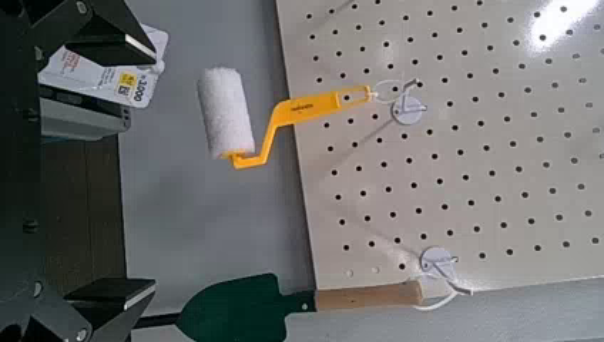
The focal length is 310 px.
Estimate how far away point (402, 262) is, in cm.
34.3
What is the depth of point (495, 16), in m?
0.36
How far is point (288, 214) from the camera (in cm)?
39.7
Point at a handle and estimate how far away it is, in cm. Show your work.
Location: (396, 294)
Edge pixels: (317, 303), (420, 292)
Size in pixels = √((420 − 317)² + (303 − 292)²) = 104 px
Actual size ≈ 8.6 cm
Depth = focal length × actual size ÷ size in pixels = 310 × 8.6 ÷ 104 = 25.6 cm
